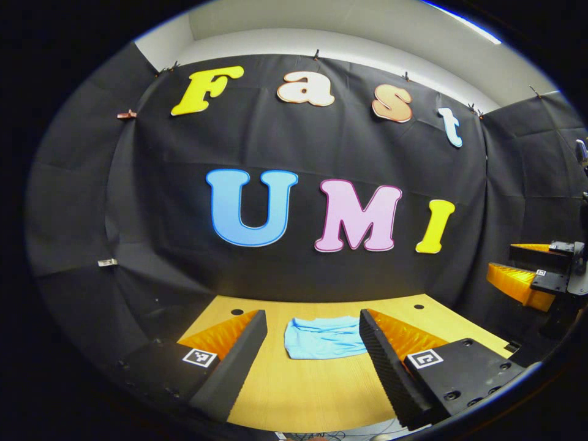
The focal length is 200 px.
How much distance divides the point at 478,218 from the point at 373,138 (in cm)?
85.0

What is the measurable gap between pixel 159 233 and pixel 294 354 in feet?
2.414

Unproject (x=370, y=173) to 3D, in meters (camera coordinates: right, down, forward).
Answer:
(0.297, -0.213, 0.710)

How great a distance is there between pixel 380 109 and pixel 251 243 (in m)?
0.869

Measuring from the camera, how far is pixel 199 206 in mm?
688

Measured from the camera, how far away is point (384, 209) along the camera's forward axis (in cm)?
72.8

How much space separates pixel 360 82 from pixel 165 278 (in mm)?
1370

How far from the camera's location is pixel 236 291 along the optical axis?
2.595ft

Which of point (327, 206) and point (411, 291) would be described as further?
point (411, 291)

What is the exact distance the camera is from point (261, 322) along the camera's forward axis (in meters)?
0.132

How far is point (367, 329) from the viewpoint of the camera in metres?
0.112

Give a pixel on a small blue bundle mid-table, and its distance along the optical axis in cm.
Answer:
(323,339), 54.2 cm

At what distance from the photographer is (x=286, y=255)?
2.472 feet

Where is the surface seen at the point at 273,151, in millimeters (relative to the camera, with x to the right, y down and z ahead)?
(-80, -288, 681)

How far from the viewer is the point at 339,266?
77.6 cm

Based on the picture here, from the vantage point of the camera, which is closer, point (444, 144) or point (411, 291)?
point (444, 144)

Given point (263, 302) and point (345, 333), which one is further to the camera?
point (263, 302)

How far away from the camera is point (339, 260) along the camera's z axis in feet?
2.524
